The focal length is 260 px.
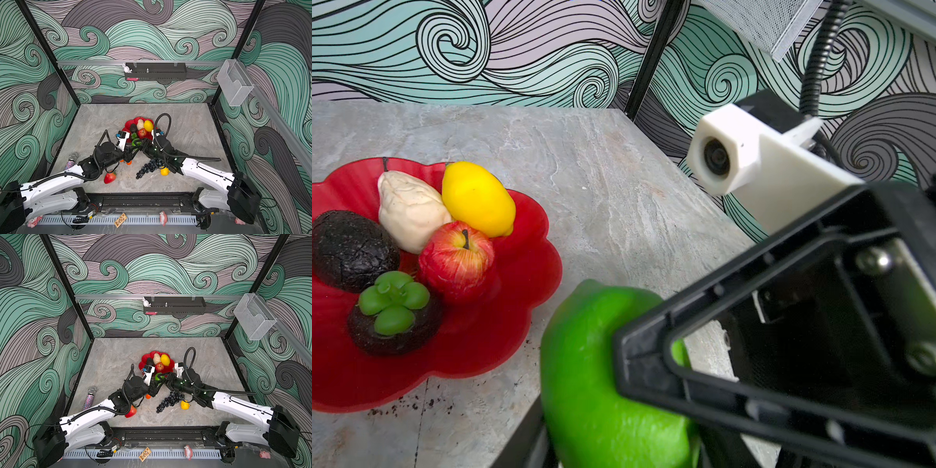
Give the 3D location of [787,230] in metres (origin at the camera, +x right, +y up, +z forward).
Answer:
(0.045, 0.001, 0.072)

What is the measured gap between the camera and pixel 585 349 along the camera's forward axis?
7.1 centimetres

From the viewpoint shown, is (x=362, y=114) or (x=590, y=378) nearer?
(x=590, y=378)

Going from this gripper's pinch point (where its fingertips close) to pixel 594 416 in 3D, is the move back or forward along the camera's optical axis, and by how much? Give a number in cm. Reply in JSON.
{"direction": "back", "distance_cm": 2.9}

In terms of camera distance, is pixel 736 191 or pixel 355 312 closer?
pixel 736 191

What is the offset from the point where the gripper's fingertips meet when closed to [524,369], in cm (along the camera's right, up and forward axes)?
(-10.0, -7.5, 16.9)

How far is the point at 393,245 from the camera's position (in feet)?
0.791

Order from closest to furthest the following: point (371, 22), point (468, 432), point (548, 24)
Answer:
point (468, 432) → point (371, 22) → point (548, 24)

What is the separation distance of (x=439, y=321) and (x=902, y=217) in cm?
29.9

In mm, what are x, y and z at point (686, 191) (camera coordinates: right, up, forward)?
(146, 92, 626)

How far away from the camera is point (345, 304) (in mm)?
232

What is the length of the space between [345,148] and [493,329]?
0.317 metres

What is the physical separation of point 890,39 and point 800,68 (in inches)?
4.97

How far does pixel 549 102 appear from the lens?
645 mm

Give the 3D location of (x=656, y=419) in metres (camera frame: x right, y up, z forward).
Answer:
(0.008, -0.043, 0.064)

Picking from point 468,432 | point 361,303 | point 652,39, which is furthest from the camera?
point 652,39

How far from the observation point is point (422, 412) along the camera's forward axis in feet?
0.697

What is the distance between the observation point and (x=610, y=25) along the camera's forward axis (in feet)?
2.027

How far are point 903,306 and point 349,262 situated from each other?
1.087ft

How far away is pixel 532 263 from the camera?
30.7cm

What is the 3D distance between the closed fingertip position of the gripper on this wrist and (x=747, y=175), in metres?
0.106

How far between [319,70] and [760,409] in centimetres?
61.5

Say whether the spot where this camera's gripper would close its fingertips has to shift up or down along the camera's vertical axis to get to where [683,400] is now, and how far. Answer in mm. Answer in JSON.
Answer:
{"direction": "up", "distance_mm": 17}

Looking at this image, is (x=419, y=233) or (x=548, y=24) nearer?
(x=419, y=233)

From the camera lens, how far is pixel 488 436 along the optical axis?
0.720 feet

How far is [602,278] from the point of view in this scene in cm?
37.2

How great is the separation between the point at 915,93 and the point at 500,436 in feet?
2.436
